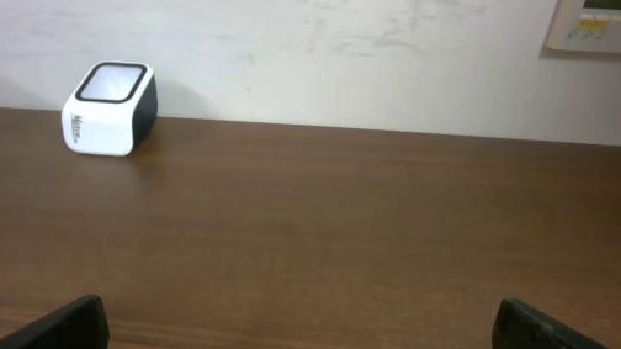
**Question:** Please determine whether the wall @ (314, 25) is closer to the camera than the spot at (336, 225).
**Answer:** No

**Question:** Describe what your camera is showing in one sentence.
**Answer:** A brown wooden surface runs up to a scuffed white wall, with a small white and black object at the back left, part of a pale device at the top right, and two black gripper fingers at the bottom.

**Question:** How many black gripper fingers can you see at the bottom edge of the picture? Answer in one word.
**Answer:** Two

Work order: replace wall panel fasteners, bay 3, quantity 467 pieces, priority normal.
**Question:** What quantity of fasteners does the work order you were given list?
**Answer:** The work order lists 467 pieces.

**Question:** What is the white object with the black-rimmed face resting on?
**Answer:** It is resting on the brown wooden surface, next to the wall.

